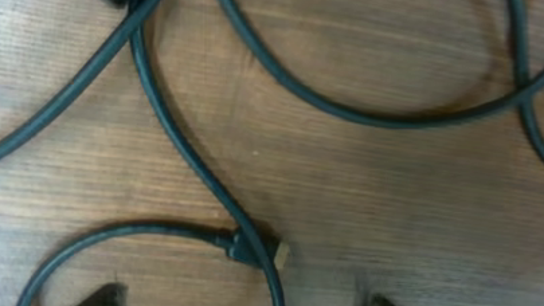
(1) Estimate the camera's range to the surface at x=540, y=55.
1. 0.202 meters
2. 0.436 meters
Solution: 1
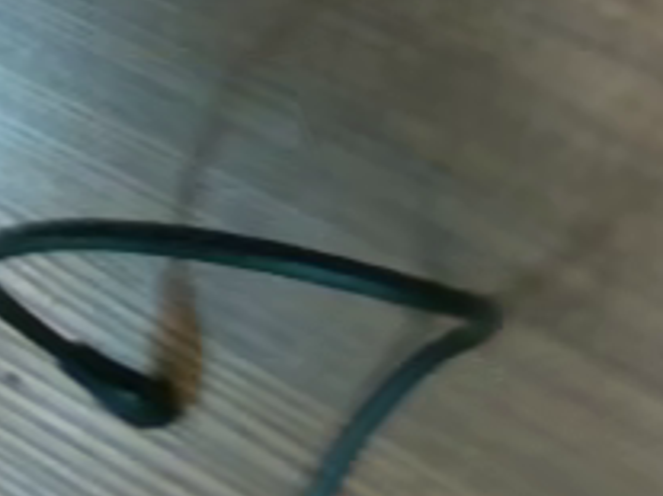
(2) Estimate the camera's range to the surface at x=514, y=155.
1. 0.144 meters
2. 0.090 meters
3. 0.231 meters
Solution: 3
